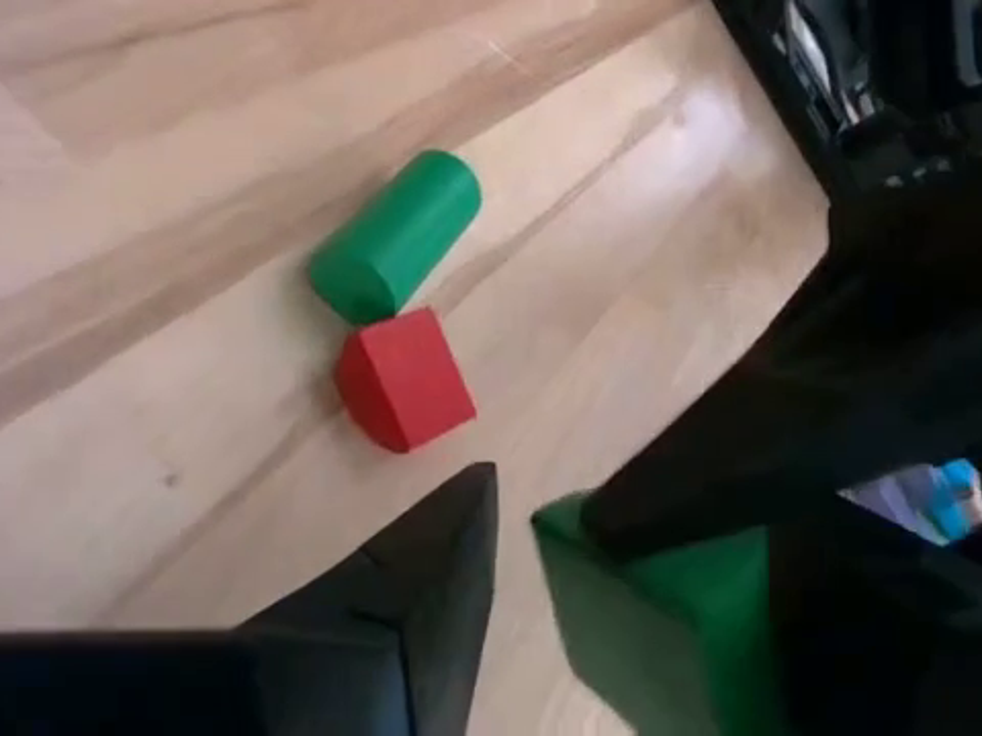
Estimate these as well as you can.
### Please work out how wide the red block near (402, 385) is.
3.4 cm

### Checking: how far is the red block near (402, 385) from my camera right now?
19.4 cm

